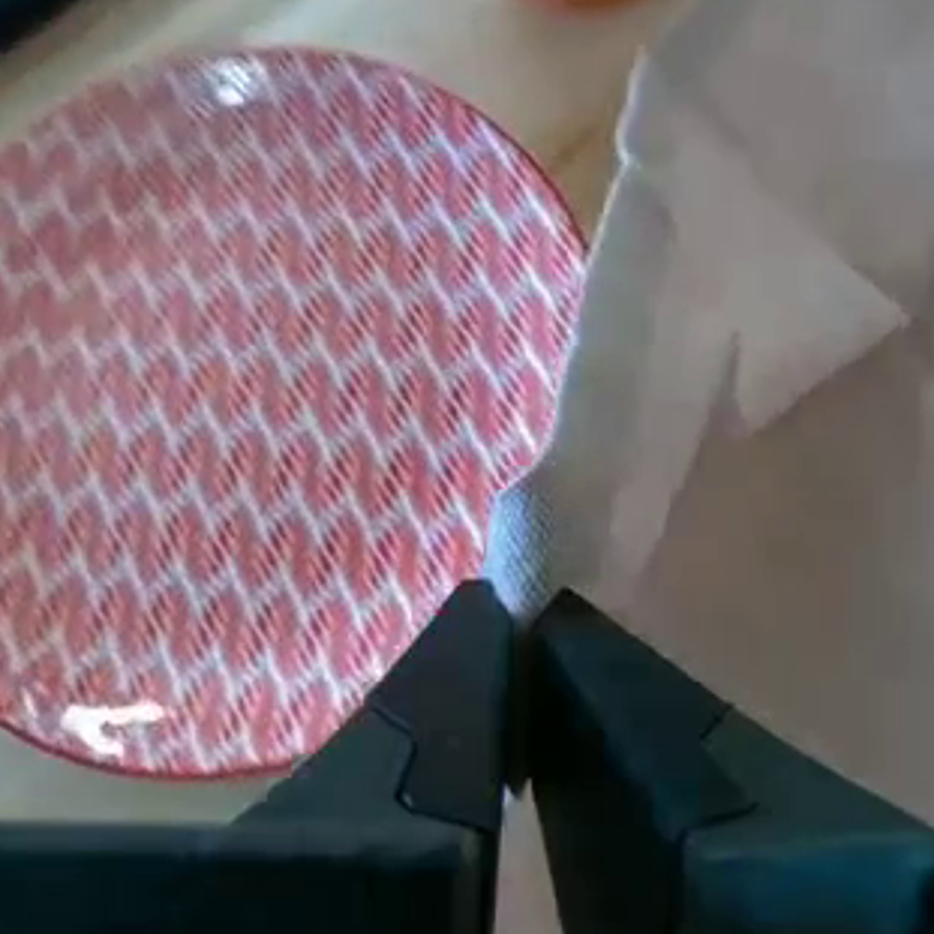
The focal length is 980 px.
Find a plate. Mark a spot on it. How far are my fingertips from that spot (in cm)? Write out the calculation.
Where the fingertips would meet: pixel (507, 633), depth ≈ 11.0 cm
Plate: pixel (220, 343), depth ≈ 29.3 cm
Ahead = object depth - fingertip depth = 29.3 - 11.0 = 18.3 cm
Right of the fingertips ≈ -6.9 cm
Down from the fingertips ≈ -5.5 cm
Total distance = √(ahead² + right² + down²) = √(18.3² + (-6.9)² + (-5.5)²) = 20.3 cm
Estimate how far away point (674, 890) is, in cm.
6.1
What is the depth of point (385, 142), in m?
0.295
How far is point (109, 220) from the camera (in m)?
0.306
